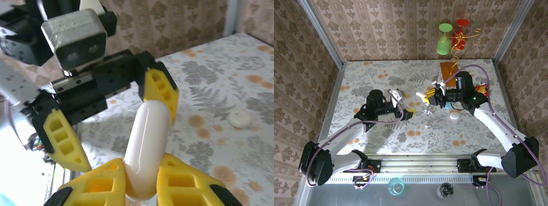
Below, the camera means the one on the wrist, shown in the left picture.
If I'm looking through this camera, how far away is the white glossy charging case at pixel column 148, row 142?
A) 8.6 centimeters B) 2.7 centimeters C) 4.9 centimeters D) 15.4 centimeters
A
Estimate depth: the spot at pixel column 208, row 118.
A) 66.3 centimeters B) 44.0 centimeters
B
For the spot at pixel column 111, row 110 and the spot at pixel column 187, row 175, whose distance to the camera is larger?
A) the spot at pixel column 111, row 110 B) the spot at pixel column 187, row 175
A
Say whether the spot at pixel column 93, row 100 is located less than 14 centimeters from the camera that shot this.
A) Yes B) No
B
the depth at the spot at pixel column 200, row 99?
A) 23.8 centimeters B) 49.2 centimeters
B
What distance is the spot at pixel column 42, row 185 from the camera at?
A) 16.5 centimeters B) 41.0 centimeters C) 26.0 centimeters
B
